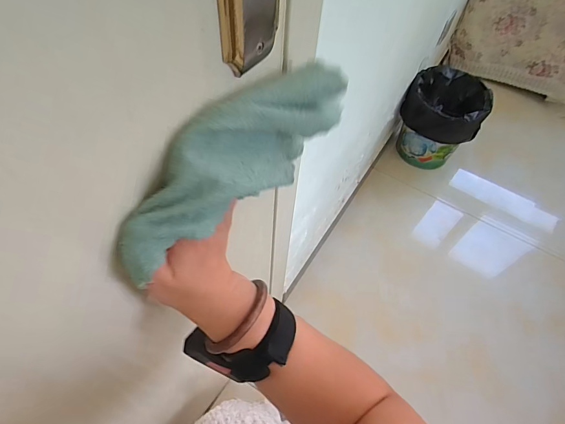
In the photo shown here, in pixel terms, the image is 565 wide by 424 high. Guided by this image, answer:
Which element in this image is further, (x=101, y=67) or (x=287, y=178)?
(x=101, y=67)

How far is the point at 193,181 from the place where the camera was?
22.6cm

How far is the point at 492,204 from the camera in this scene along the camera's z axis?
60.40 inches

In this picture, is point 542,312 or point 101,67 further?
point 542,312

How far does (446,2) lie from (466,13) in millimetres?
402

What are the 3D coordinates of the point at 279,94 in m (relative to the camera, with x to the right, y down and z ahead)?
(-0.002, -0.082, 0.255)

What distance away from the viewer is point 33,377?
0.500m

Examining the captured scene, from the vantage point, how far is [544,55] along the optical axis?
1.334 metres

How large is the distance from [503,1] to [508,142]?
1.771 ft

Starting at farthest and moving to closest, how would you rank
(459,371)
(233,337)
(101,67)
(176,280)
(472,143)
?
(472,143)
(459,371)
(101,67)
(233,337)
(176,280)

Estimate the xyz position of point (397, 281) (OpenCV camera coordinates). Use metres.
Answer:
(0.317, 0.192, 1.004)

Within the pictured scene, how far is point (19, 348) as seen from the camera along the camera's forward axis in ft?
1.592

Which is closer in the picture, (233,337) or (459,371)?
(233,337)

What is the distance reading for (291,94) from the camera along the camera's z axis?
0.262 meters

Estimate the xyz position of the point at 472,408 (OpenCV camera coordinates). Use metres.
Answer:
(0.444, 0.459, 0.846)

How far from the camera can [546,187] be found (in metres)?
1.439

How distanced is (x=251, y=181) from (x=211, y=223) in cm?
4.1

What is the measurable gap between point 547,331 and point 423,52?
0.884 meters

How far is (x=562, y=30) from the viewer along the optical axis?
126.5 cm

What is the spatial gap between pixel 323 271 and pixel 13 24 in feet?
2.875

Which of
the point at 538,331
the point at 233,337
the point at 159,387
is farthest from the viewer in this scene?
the point at 538,331

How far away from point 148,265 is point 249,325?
9.9 cm

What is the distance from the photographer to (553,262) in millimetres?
1107
